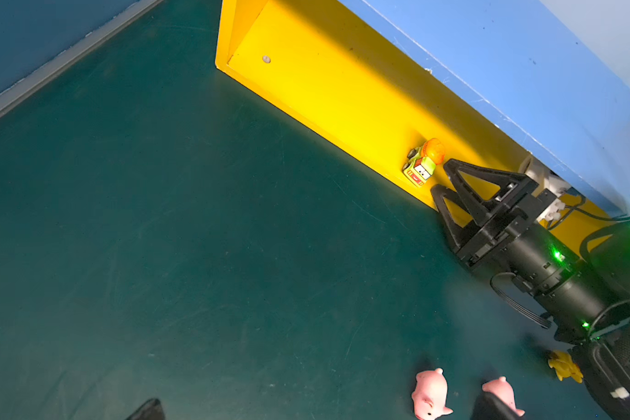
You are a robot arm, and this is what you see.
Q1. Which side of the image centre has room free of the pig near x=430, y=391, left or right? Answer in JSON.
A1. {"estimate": "left"}

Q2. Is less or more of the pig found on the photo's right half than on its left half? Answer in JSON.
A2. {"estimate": "more"}

